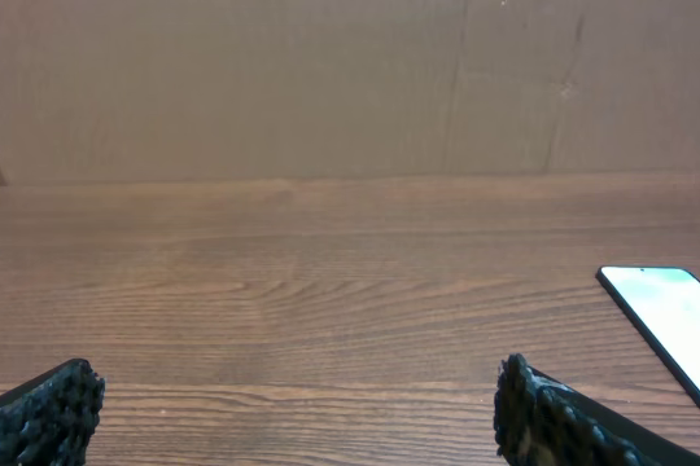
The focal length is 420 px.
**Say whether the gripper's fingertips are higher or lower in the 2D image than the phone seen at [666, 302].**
lower

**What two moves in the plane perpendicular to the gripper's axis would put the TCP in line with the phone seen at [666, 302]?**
0.300 m right, 0.130 m down

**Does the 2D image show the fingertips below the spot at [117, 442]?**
no

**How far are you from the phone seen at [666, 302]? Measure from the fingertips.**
0.391 m

